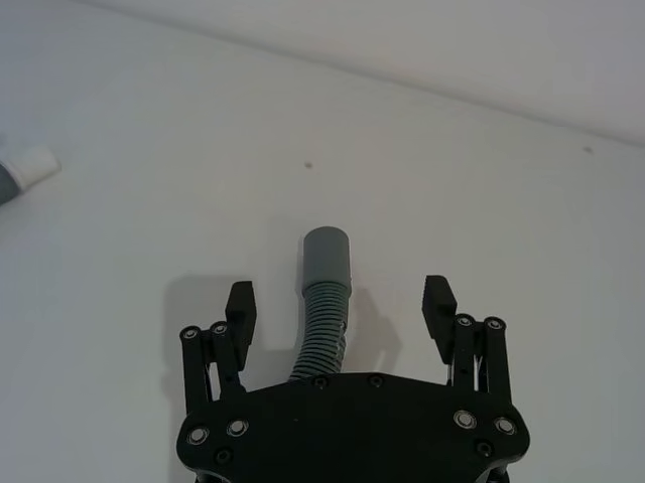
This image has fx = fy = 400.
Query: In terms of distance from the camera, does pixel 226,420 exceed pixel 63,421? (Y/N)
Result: N
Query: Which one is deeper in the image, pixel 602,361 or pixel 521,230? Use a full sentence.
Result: Comparing pixel 521,230 with pixel 602,361, the object at greater depth is pixel 521,230.
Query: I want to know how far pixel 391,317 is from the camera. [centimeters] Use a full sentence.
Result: Pixel 391,317 lies at roughly 21.7 cm from the camera.
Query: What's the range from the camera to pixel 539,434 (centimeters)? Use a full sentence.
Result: The range from the camera to pixel 539,434 is 17.8 cm.
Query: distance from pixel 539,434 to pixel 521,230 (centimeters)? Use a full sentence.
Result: A straight line from pixel 539,434 to pixel 521,230 would be 13.4 cm long.
